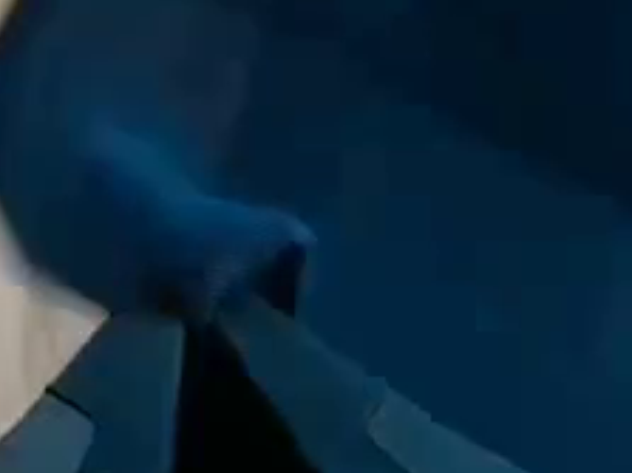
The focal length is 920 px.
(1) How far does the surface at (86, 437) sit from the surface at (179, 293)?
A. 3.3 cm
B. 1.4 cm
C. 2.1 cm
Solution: A
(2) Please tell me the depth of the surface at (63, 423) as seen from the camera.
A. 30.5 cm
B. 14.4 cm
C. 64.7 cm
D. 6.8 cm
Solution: D
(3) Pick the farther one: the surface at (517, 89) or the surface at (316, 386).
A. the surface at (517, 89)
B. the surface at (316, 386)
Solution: A
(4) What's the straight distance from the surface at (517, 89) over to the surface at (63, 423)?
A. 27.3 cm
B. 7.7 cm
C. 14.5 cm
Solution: C
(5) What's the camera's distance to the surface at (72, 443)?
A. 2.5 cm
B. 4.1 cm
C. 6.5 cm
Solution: C
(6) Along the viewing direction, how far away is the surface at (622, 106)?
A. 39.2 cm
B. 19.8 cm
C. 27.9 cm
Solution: B
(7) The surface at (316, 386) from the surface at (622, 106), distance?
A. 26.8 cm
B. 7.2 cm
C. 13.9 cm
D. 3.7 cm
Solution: C
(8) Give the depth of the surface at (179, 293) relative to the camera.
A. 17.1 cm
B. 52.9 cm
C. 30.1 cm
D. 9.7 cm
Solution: D
